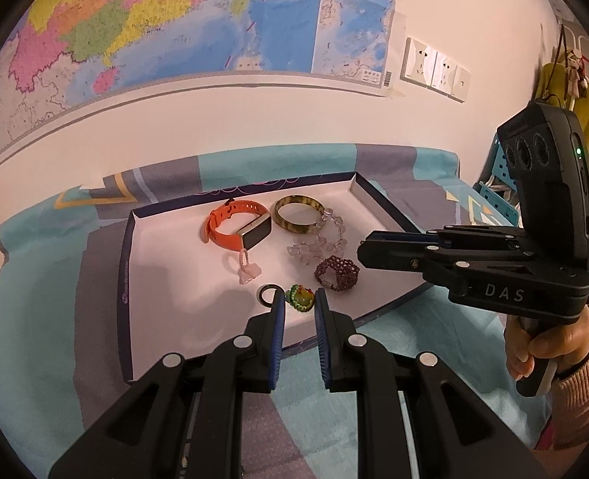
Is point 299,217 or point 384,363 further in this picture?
point 299,217

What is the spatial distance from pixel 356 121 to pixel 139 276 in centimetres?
38.3

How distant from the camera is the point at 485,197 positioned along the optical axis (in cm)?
66.8

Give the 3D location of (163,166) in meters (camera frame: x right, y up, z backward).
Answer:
(-0.174, 0.096, -0.266)

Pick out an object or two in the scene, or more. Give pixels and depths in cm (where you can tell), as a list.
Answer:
- black ring (266, 291)
- small green-and-yellow beaded ring (302, 297)
- white-lined tray (123, 280): 15.7 cm

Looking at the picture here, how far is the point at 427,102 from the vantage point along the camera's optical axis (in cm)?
36.8

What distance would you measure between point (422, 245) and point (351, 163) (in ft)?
0.941

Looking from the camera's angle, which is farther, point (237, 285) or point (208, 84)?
point (208, 84)

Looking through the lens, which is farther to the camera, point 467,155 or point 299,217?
point 467,155

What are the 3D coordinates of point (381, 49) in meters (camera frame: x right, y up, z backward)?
(0.139, 0.307, -0.265)

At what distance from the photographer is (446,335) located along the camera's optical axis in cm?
17.8

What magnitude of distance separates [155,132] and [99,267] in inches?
7.10

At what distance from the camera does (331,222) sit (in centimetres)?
27.4

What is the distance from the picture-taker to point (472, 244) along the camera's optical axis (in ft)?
0.425

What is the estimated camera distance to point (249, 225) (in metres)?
0.222

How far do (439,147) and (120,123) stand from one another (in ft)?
2.129

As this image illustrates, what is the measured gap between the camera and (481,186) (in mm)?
669

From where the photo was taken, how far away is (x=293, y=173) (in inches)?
13.54
